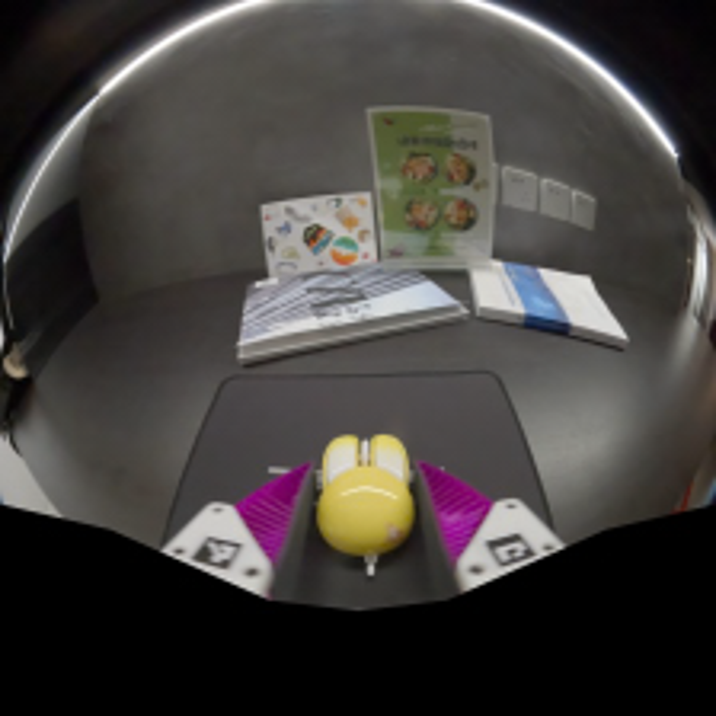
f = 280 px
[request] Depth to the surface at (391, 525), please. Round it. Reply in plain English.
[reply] 12 cm.
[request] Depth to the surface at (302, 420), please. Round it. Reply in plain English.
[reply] 24 cm.
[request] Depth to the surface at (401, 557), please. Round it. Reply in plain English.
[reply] 14 cm.
